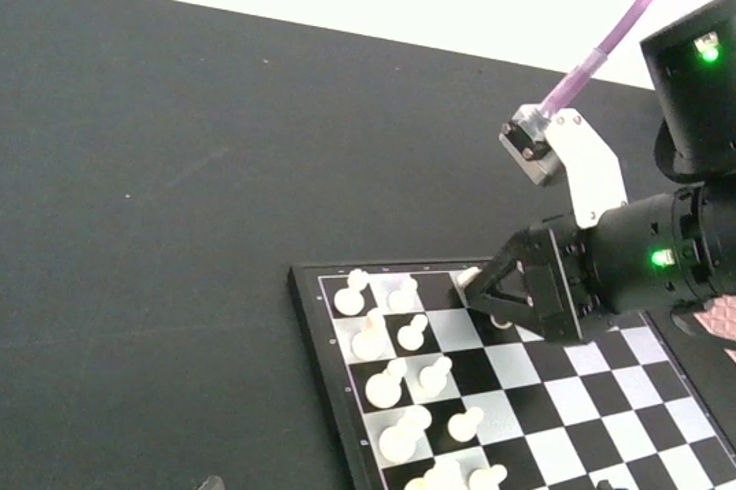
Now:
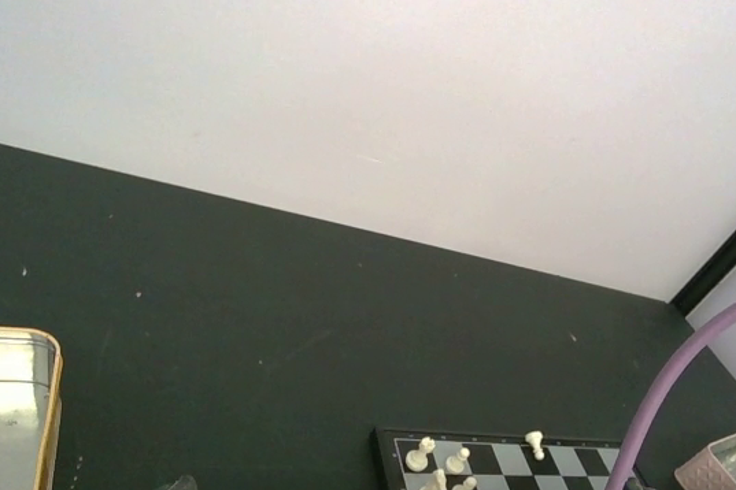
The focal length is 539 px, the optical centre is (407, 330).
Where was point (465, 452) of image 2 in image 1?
[413, 284]
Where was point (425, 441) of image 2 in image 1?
[354, 275]
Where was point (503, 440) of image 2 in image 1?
[465, 265]
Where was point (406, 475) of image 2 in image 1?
[336, 322]
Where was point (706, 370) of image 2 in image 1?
hidden
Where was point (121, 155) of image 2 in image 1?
out of view
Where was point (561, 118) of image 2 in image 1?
out of view
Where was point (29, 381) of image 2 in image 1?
out of view
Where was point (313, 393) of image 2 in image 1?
[206, 230]
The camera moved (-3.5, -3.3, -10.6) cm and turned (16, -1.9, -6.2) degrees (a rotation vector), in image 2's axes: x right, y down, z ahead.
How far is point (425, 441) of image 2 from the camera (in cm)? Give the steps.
Same point in image 1: (354, 275)
Lens distortion: small
With the camera's turn undone = (354, 275) rotated by (-16, 1.9, 6.2) degrees = (370, 422)
Parallax in x = 370 - 425 = -55 px
Pixels from centre = 370 - 407 = -37 px
Depth = (focal length * move right - pixels from centre * move ahead) / parallax = (539 * (-3.5) - (-37) * (-10.6)) / (-55) = (-1886.5 - 392.2) / (-55) = -2278.7 / (-55) = 41.4 cm
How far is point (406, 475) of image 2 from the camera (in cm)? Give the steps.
Same point in image 1: (336, 322)
Lens distortion: small
With the camera's turn undone = (336, 322) rotated by (-16, 1.9, 6.2) degrees = (345, 468)
Parallax in x = 345 - 406 = -61 px
Pixels from centre = 345 - 407 = -62 px
Depth = (focal length * move right - pixels from centre * move ahead) / parallax = (539 * (-3.5) - (-62) * (-10.6)) / (-61) = (-1886.5 - 657.2) / (-61) = -2543.7 / (-61) = 41.7 cm
